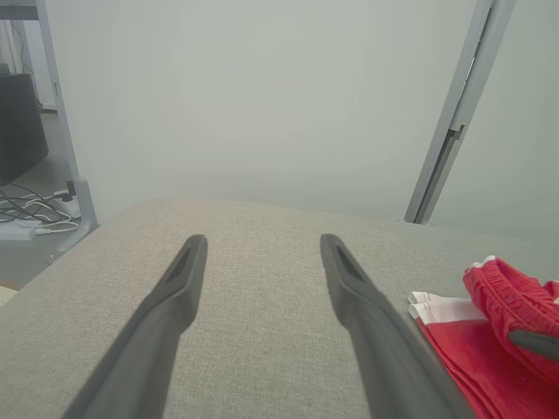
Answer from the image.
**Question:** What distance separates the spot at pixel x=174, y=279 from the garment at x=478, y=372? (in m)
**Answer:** 0.267 m

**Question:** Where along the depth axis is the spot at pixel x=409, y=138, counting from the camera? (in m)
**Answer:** 0.600 m

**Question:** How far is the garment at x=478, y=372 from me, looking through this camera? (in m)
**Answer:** 0.233 m

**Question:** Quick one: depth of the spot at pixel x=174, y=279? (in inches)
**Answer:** 3.2 in

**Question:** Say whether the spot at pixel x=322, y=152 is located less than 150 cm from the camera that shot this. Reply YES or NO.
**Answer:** YES

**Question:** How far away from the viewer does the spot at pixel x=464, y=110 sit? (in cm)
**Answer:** 56.0 cm

